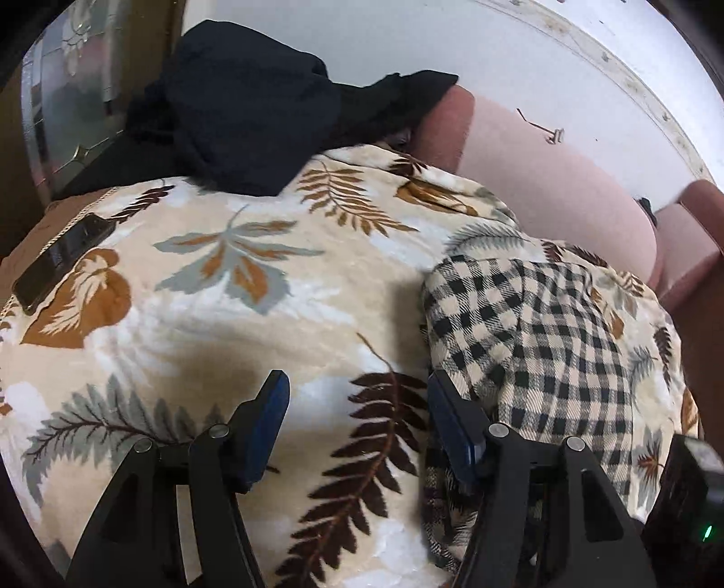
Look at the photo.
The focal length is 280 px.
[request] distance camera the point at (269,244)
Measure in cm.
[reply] Around 29.2 centimeters
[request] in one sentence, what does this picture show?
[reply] it shows dark gripper fingers over a leaf-patterned blanket with a checked cloth, a heap of black fabric and a black phone lying on it.
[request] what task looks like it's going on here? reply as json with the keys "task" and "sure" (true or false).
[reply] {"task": "handling or folding cloth items on a blanket-covered surface", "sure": false}
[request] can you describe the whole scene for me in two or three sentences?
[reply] a black-and-cream checked piece of cloth, maybe a garment, lies on a cream blanket with a brown and grey leaf pattern, and a black phone is over at the left. a bundle of black fabric sits at the back, near some pink padded furniture and a pale wall. dark gripper fingers poke in along the bottom of the view.
